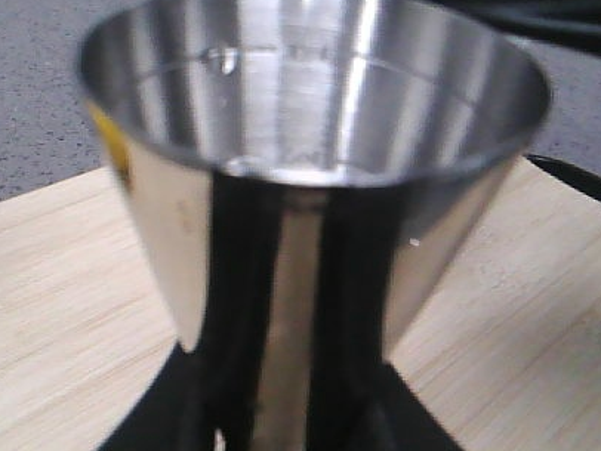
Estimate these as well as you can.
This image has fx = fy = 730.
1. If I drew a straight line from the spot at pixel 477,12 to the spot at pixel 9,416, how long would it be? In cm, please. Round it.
17
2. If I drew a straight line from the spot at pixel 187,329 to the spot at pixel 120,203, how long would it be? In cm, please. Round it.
22
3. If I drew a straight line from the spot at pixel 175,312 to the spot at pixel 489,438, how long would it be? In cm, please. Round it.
16
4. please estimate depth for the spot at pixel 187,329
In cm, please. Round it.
8
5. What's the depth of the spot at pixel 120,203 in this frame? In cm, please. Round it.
29
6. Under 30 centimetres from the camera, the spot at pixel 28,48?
No.
